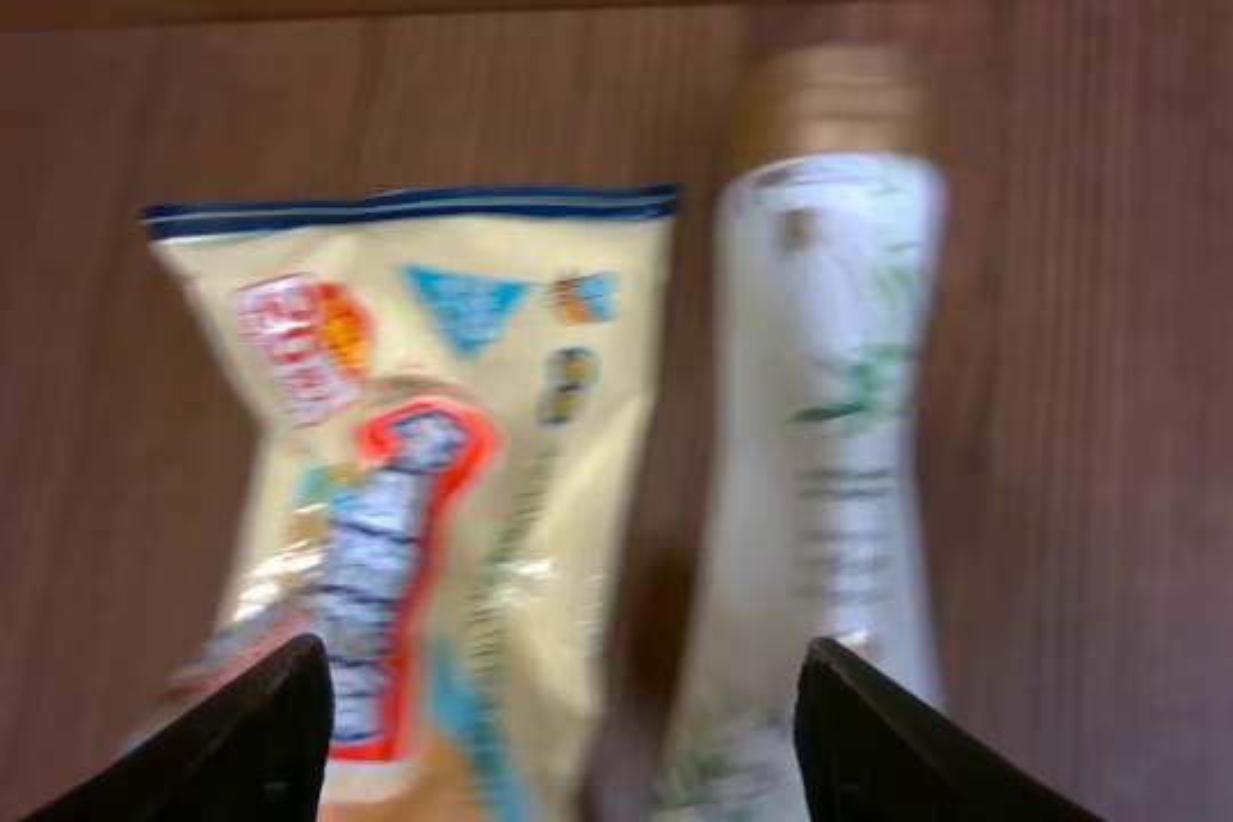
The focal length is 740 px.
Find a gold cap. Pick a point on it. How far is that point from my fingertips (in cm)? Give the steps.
Where the fingertips would meet: pixel (558, 680), depth: about 9.5 cm
Gold cap: pixel (827, 99), depth: about 16.2 cm
Ahead = object depth - fingertip depth = 16.2 - 9.5 = 6.7 cm
Right of the fingertips: about 5.9 cm
Down from the fingertips: about -10.3 cm
Total distance = sqrt(ahead^2 + right^2 + down^2) = sqrt(6.7^2 + 5.9^2 + (-10.3)^2) = 13.6 cm
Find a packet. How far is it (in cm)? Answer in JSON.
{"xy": [432, 318], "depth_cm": 19.4}
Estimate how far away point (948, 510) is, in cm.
18.6
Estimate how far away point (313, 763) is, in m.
0.089
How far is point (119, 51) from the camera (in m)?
0.270
